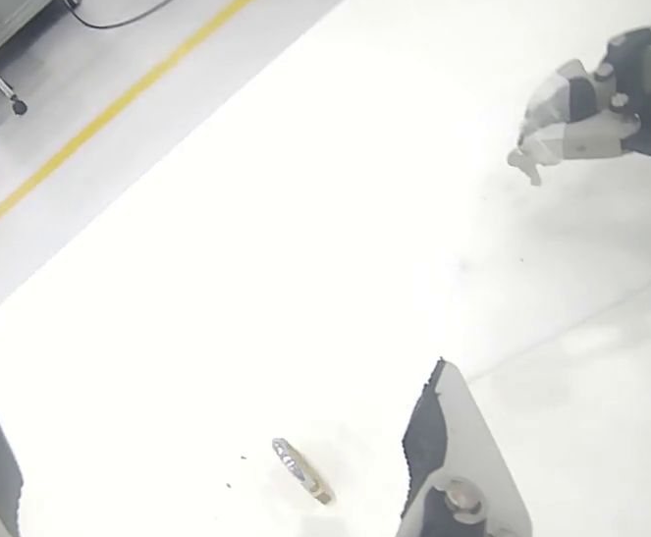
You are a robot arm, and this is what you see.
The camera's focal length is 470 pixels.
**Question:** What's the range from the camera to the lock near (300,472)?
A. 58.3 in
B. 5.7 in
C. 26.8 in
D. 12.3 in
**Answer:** D. 12.3 in

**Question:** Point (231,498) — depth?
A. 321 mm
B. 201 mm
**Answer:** A. 321 mm

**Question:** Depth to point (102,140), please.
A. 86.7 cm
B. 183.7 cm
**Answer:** B. 183.7 cm

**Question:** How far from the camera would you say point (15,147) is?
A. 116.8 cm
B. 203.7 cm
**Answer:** B. 203.7 cm

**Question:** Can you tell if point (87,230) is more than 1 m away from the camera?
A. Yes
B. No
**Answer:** B. No

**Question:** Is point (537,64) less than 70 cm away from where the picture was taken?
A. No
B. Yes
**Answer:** B. Yes

